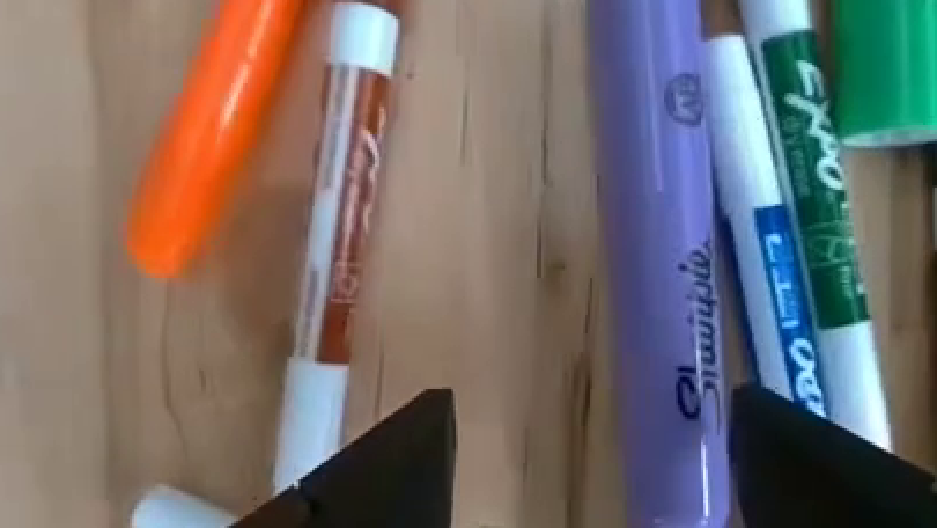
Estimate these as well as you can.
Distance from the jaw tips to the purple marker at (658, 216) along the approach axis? 16 mm
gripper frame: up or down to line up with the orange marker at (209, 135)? Up
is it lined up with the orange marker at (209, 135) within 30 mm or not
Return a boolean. False
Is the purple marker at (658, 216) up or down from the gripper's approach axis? Up
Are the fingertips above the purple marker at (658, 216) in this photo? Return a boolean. False
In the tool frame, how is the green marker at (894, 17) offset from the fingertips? 46 mm right, then 54 mm up, then 28 mm forward
